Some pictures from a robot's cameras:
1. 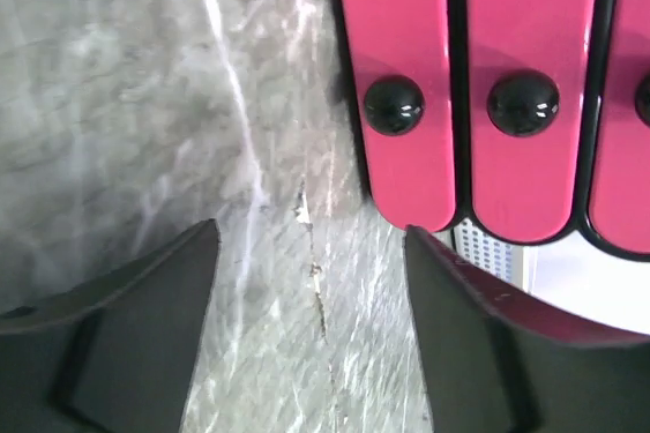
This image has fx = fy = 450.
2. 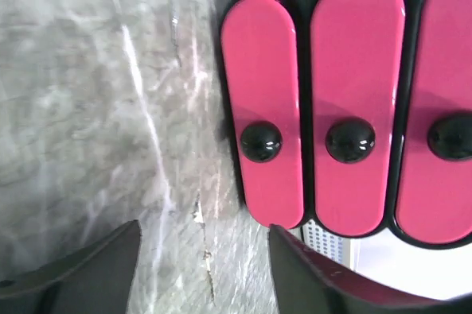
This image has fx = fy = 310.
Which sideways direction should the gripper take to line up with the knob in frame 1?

right

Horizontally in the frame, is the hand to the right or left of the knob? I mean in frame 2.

left

